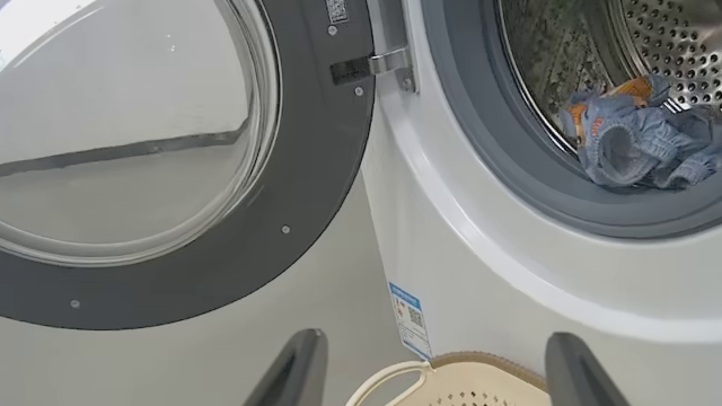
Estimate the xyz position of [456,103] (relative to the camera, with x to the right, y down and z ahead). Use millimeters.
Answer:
(86, -86, 485)

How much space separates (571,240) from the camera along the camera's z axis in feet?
1.415

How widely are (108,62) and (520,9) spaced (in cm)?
35.9

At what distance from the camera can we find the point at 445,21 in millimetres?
462

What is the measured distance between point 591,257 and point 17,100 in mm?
436

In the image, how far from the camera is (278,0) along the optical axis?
45.7 cm

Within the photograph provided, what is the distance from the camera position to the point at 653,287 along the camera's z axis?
1.236 feet

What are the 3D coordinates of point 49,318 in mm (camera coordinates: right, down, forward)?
(-273, 104, 506)

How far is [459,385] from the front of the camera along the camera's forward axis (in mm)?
542

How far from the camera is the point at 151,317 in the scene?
1.749ft

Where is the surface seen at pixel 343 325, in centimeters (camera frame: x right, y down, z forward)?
(-2.3, 19.0, 83.5)

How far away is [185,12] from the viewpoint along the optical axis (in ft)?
1.395

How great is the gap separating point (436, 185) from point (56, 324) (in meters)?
0.369

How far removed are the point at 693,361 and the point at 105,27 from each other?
0.470m

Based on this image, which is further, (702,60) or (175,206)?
(702,60)

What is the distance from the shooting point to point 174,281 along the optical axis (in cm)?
52.3

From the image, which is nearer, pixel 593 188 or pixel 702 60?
pixel 593 188

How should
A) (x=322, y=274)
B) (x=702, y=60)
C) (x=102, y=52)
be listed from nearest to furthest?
(x=102, y=52), (x=702, y=60), (x=322, y=274)

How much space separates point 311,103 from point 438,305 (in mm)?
268

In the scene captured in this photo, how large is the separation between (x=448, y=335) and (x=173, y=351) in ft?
1.540

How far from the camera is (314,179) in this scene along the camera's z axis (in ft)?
1.712

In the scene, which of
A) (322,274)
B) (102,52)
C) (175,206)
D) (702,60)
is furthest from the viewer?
(322,274)

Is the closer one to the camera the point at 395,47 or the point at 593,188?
the point at 593,188
